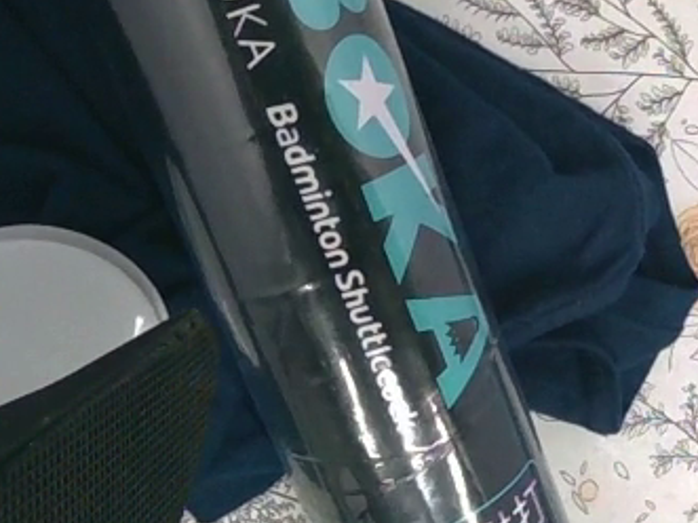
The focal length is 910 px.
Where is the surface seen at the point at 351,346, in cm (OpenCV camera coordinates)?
(0.1, 1.9, 20.6)

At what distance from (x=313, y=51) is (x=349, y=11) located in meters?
0.014

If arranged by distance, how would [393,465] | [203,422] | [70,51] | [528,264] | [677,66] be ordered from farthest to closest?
[677,66] > [528,264] > [70,51] > [393,465] > [203,422]

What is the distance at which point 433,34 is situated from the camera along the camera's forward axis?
269 mm

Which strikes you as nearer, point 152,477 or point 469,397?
point 152,477

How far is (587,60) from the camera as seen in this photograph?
0.982 feet

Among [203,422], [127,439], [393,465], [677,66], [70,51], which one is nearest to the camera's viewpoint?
[127,439]

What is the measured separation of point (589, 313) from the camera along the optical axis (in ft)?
0.868

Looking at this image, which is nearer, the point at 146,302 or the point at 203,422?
the point at 203,422

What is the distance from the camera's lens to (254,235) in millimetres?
203

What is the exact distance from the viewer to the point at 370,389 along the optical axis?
0.208m

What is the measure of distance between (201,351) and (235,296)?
6.6 centimetres

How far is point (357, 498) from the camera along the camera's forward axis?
0.711 feet

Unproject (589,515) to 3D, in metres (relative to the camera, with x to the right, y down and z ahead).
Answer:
(0.084, 0.088, 0.310)

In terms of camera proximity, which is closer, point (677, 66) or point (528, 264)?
point (528, 264)

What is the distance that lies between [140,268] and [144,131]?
0.046m

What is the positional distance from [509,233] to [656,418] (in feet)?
0.340

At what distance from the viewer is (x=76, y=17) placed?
24.3 cm

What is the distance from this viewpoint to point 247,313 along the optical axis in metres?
0.213

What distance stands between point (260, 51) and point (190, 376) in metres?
0.078

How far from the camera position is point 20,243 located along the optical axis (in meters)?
0.222

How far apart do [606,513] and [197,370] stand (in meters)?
0.213

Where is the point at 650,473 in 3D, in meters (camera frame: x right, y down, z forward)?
(0.107, 0.076, 0.314)
